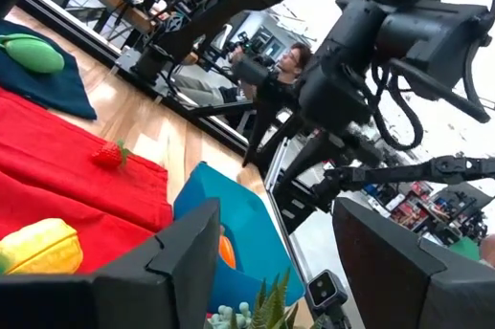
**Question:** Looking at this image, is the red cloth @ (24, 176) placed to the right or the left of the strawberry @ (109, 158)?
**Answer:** left

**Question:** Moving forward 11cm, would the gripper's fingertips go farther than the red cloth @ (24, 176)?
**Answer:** no

